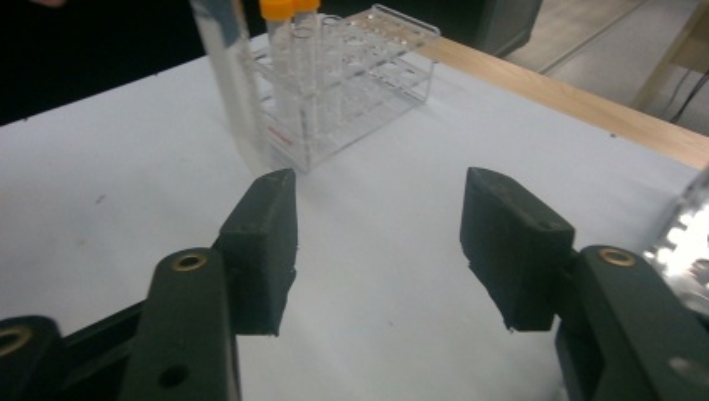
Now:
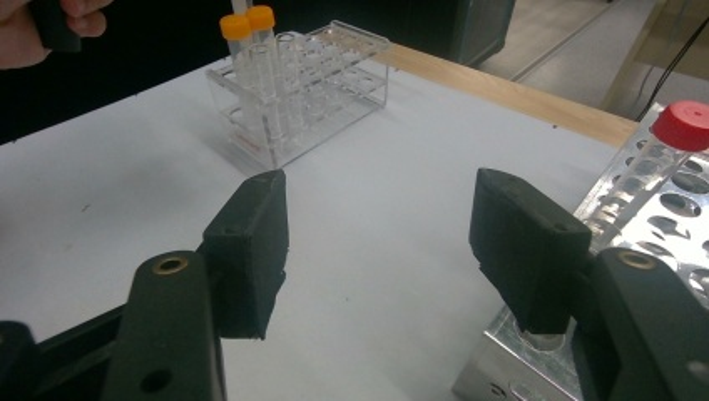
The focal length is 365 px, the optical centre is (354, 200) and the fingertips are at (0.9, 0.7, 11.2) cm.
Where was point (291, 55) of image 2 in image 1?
[334, 42]
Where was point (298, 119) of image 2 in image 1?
[336, 113]
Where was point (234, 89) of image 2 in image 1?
[269, 76]
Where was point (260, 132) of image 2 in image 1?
[293, 126]
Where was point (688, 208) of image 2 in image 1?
out of view
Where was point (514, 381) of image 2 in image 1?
out of view
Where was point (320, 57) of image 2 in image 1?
[363, 45]
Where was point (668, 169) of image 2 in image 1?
out of view
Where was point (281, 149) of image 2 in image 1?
[316, 146]
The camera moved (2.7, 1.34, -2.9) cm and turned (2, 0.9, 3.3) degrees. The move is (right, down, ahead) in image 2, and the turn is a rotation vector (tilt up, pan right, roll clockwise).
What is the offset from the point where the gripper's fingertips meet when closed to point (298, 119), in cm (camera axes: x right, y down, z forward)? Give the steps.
Match in image 1: (336, 113)
Lens distortion: small
Without the rotation = (336, 113) rotated by (-2, -0.9, -3.3) degrees = (326, 128)
Shift in x = 326 - 298 = 28 px
Pixels from centre = 326 - 354 = -28 px
Depth = (focal length * move right - pixels from centre * move ahead) / shift = (365 * 2.7 - (-28) * (-2.9)) / 28 = (985.5 - 81.2) / 28 = 904.3 / 28 = 32.3 cm
Right of the camera = (x - centre x) * depth / focal length = (298 - 354) * 32.3 / 365 = -5.0 cm
Down from the camera = (y - centre y) * depth / focal length = (119 - 200) * 32.3 / 365 = -7.2 cm
Offset = (right, down, depth) - fingertips = (-5.0, -7.2, 32.3) - (0.9, 0.7, 11.2) = (-5.9, -7.9, 21.1) cm
Is that point where the fingertips would close? no
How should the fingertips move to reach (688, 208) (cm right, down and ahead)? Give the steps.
Match in image 1: out of view, so can't triangulate
Depth by eye ~ 19.1 cm
Right of the camera ~ 17.7 cm
Down from the camera ~ 0.4 cm
Offset = (right, down, depth) - fingertips = (17.7, 0.4, 19.1) - (0.9, 0.7, 11.2) = (16.8, -0.3, 7.9) cm
Is that point where the fingertips would close? no
